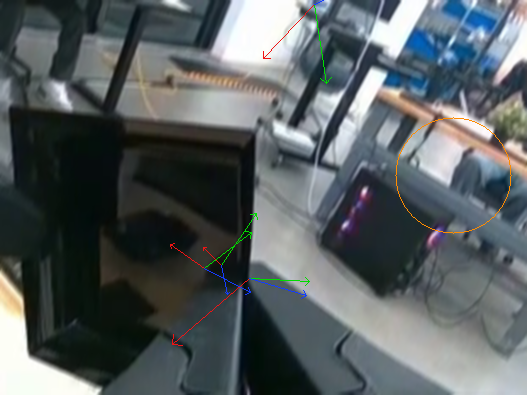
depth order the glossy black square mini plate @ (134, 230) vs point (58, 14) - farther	Point (58, 14)
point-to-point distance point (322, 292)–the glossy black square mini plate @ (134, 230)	262 cm
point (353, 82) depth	366 cm
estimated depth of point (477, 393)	251 cm
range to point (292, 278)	268 cm
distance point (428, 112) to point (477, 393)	137 cm
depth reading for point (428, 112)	298 cm
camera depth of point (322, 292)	269 cm
